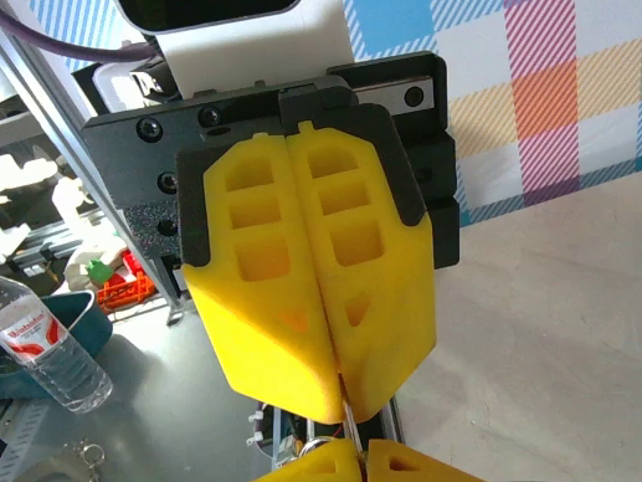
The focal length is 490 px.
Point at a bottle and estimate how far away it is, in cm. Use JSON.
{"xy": [8, 309], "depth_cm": 54.1}
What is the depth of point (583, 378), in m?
0.458
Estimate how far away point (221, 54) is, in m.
0.138
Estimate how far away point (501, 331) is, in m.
0.534
